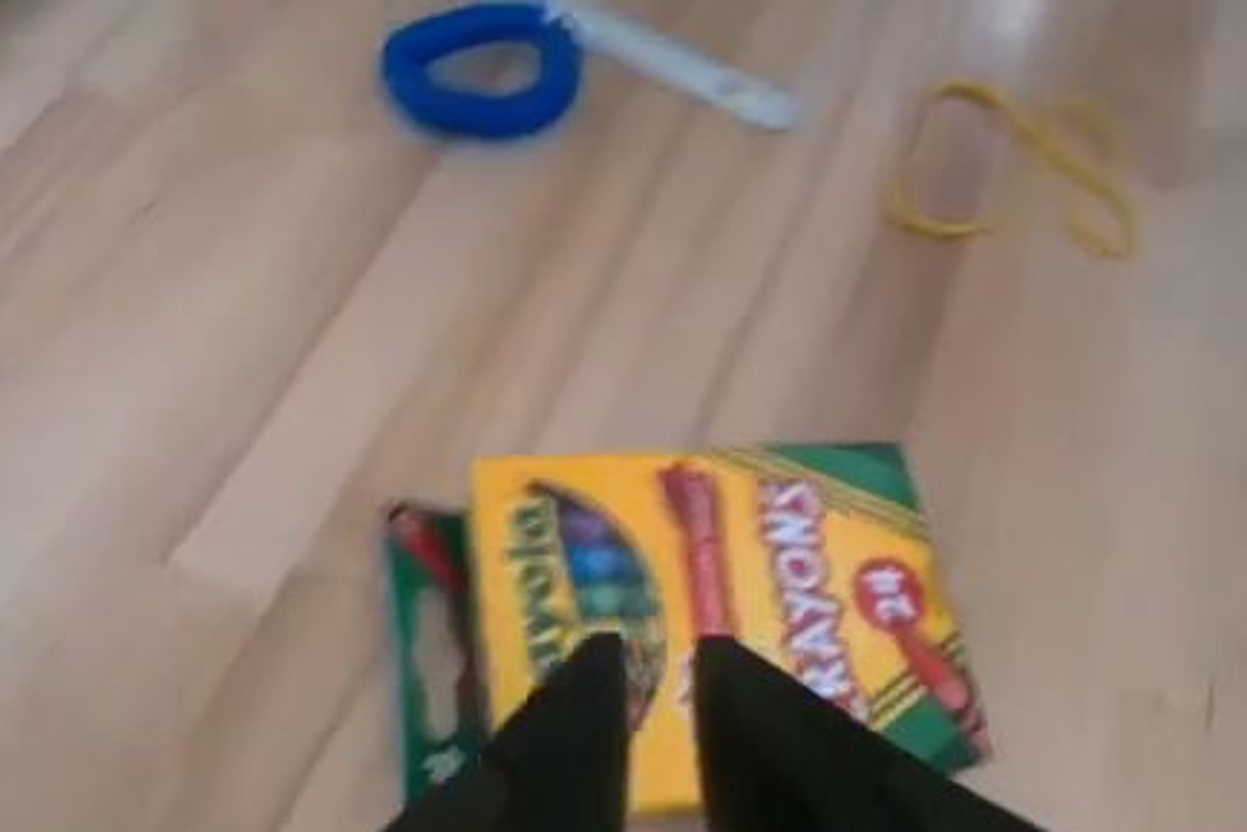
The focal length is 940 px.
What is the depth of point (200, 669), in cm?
18.8
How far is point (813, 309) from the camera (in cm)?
25.5
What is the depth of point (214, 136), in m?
0.24
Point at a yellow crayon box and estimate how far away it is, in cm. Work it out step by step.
Location: (755, 542)
Endpoints: (482, 639), (951, 618)
Span in pixels = √((951 - 482)² + (639 - 618)²) = 469 px
Actual span ≈ 9.8 cm
Distance from the camera = focal length · actual span / span in pixels = 940 · 9.8 / 469 = 19.6 cm
